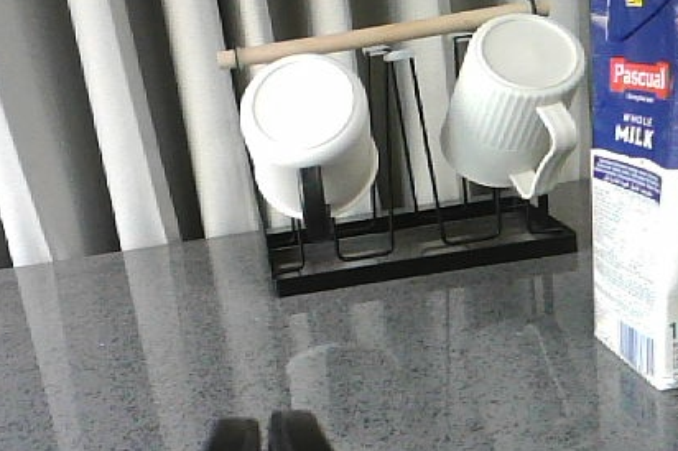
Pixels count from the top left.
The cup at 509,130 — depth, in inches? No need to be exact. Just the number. 21
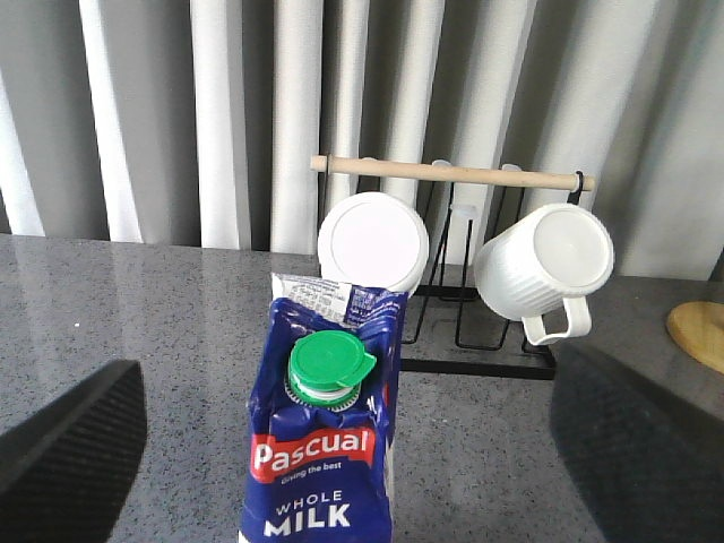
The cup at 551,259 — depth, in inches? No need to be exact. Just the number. 17
